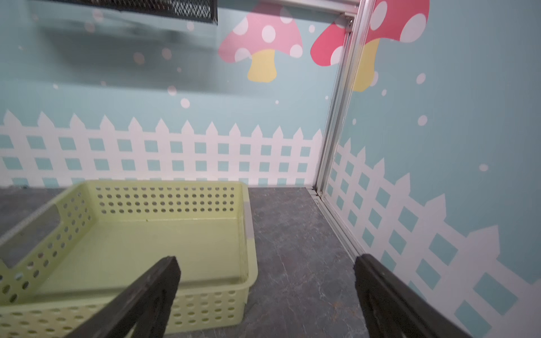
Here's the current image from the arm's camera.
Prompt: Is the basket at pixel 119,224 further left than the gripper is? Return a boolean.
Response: true

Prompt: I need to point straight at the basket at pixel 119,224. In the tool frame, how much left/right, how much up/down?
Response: You'd move 28.3 centimeters left and 17.1 centimeters down.

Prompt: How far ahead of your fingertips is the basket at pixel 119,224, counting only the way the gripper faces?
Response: Looks like 21.0 centimeters.

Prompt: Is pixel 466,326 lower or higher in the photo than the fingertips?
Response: Pixel 466,326 is lower in the photo.

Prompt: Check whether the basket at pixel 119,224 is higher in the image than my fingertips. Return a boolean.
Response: True.

